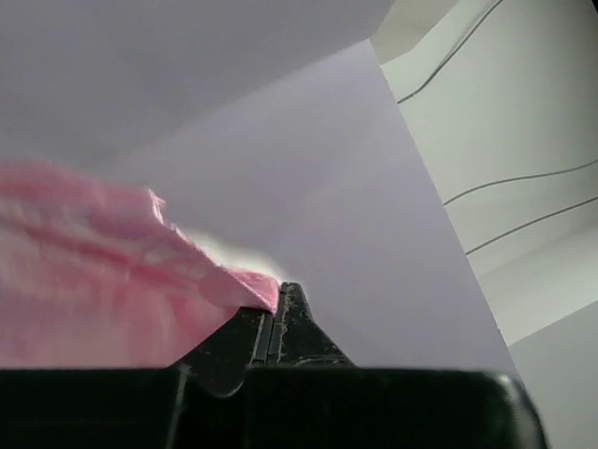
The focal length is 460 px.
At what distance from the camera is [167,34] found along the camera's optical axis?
58.1 cm

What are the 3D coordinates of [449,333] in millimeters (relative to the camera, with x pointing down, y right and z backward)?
(225, 311, -946)

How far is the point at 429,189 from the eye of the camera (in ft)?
3.104

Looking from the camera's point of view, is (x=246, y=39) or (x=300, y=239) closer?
(x=246, y=39)

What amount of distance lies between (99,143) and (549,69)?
1.550m

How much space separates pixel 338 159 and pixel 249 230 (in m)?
0.229

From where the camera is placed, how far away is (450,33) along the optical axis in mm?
1631

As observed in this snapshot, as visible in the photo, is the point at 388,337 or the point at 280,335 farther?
the point at 388,337

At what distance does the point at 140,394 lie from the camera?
34 mm

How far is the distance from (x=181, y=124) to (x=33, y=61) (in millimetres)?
402

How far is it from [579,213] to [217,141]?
1.366 metres

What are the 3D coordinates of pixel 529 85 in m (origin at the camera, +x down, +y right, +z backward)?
(-0.493, 0.816, -1.643)

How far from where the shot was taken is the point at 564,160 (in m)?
1.639

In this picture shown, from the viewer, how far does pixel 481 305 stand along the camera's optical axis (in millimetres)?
951

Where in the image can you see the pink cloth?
(59, 270)

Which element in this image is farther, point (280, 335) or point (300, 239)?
point (300, 239)

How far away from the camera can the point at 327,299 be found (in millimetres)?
930

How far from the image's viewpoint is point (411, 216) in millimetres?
942
